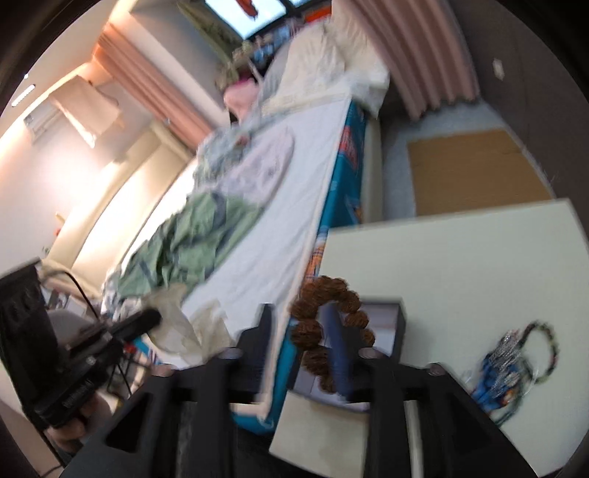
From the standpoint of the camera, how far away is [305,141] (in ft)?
2.33

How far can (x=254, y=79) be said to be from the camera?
4.875ft

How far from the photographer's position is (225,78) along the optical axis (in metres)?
1.57

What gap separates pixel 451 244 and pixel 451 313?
0.10 meters

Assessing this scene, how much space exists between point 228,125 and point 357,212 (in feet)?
6.19

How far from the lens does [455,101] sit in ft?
3.49

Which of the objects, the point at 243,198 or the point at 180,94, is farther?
the point at 180,94

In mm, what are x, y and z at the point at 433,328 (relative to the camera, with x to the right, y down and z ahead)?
(157, 87, 218)

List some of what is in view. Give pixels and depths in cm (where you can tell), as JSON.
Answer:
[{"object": "table", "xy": [461, 257], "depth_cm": 23.9}, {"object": "brown seed bracelet", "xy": [328, 330]}]

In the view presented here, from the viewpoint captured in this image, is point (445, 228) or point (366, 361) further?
point (445, 228)

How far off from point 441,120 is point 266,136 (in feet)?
3.66

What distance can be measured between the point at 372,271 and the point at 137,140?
2.52 meters

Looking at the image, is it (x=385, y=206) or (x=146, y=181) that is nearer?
(x=385, y=206)

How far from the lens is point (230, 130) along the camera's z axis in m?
1.03

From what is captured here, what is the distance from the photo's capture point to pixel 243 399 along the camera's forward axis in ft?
0.21

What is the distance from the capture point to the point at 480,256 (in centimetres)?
22.1

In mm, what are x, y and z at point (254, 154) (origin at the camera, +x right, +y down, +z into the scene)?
(-178, -405, 865)

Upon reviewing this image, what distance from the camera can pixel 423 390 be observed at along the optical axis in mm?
63
